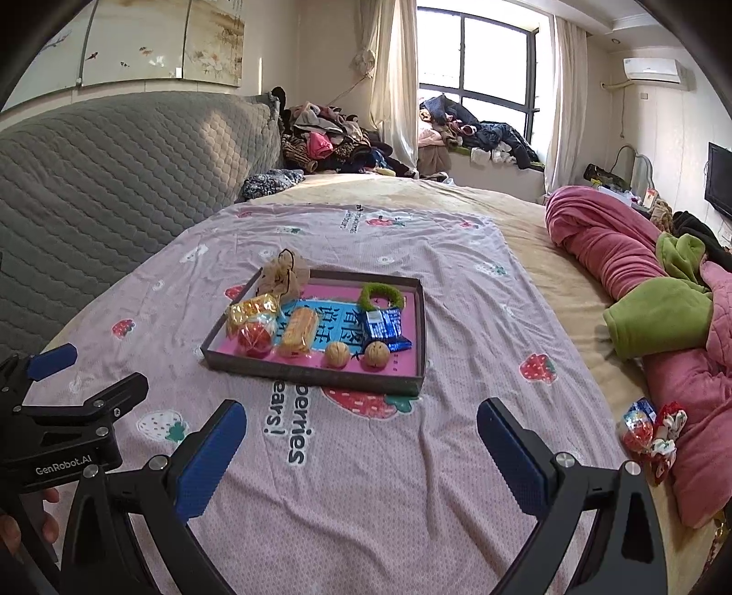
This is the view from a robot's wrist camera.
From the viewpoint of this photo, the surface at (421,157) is 225.6 centimeters away.
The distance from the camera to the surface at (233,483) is 22.1 centimeters.
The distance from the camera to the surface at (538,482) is 6.0 centimeters.
